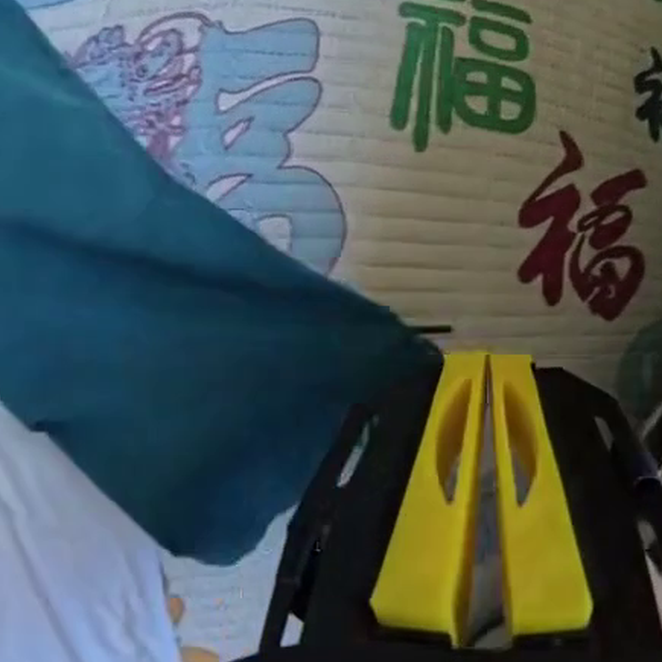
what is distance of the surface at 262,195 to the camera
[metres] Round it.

0.21 m

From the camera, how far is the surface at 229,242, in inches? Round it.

8 in

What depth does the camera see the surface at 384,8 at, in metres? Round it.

0.20 m

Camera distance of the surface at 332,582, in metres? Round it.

0.06 m

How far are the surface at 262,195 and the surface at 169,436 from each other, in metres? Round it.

0.13 m

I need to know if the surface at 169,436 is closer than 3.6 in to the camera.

no

